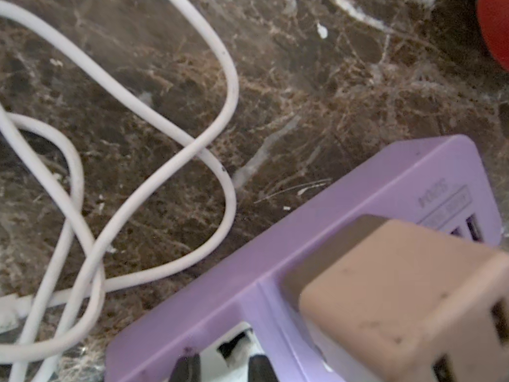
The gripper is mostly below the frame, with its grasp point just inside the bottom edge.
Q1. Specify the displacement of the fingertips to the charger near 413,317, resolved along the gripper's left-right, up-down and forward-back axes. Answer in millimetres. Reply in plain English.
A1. 39 millimetres to the right, 35 millimetres up and 13 millimetres back, relative to the hand.

